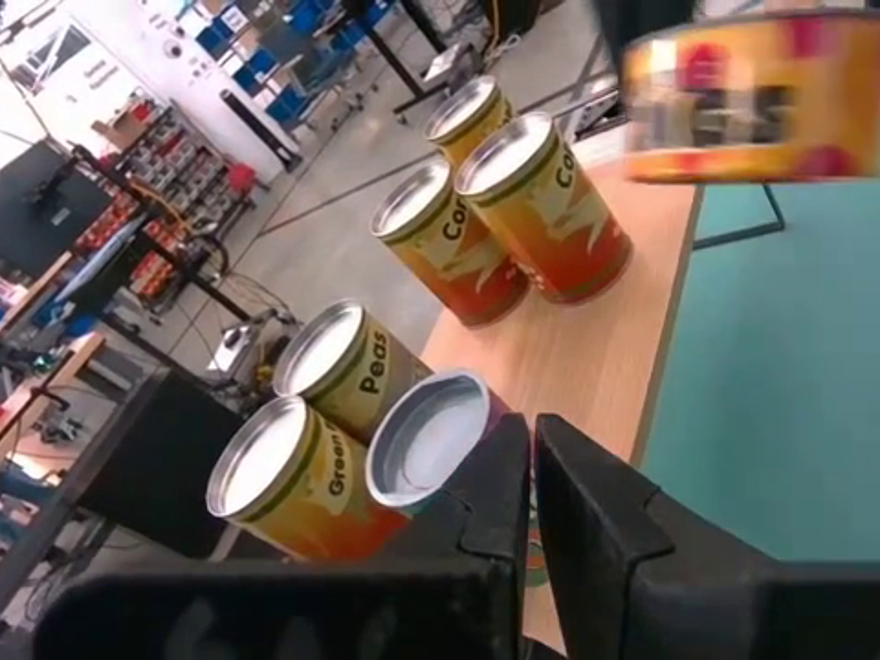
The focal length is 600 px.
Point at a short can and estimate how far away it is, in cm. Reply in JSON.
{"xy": [285, 488], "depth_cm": 26.6}
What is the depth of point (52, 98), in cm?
451.9
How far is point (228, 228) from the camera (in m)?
5.525
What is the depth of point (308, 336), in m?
0.356
